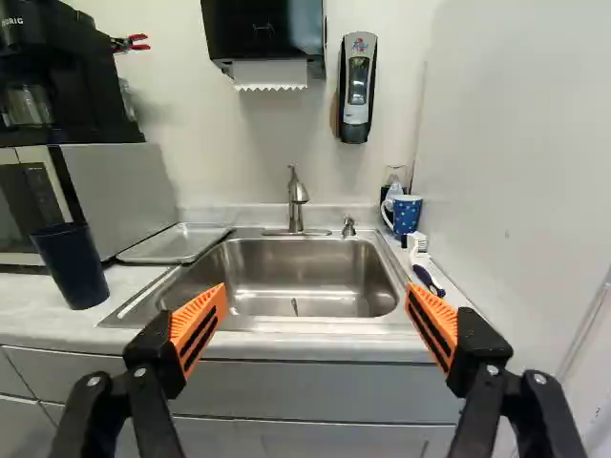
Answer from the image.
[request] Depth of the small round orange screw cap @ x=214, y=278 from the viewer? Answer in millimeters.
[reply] No small round orange screw cap in view.
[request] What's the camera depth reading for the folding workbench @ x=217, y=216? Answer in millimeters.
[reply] No folding workbench in view.
[request] What is the distance between the camera and point x=153, y=256? Answer in millimeters.
[reply] 684 mm.
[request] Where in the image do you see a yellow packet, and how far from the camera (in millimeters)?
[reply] Not in the image.
